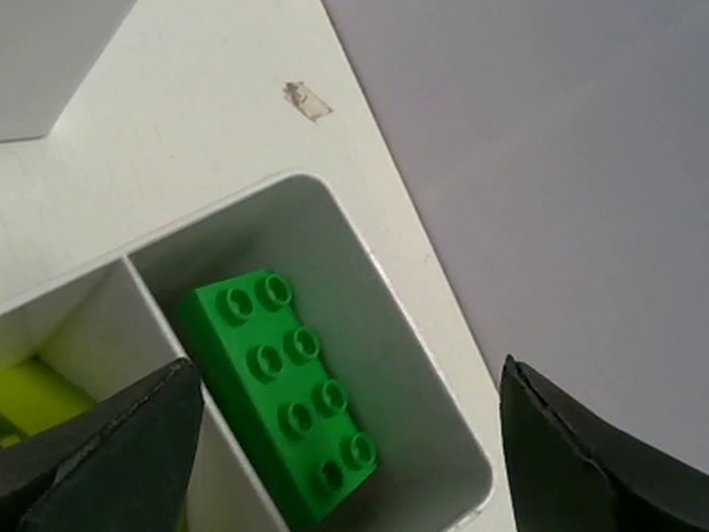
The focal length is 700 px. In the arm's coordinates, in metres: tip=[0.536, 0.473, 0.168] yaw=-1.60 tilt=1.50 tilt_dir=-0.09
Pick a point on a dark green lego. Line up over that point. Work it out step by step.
Dark green lego: pixel (283, 405)
Spot straight below the gripper: (269, 422)
Error right in the image ≈ 0.003 m
Error up in the image ≈ 0.004 m
Image right, in the arm's axes = (cos(yaw), sin(yaw)) = (cos(-1.60), sin(-1.60)) = (-0.029, -1.000)
Image up, in the arm's axes = (-sin(yaw), cos(yaw)) = (1.000, -0.029)
Move = error right * image right + error up * image up = 0.003 * (-0.029, -1.000) + 0.004 * (1.000, -0.029) = (0.004, -0.003) m
New position = tip + move = (0.536, 0.473) + (0.004, -0.003) = (0.540, 0.470) m
Distance to move = sqrt(0.004^2 + (-0.003)^2) = 0.005 m
Lined up already (within 0.02 m)? 0.005 < 0.02, so yes
